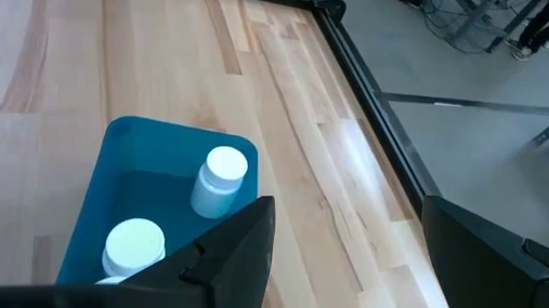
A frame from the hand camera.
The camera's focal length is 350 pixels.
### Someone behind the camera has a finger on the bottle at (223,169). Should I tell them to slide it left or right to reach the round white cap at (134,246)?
Left.

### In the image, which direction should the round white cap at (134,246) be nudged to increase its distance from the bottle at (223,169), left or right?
Left.

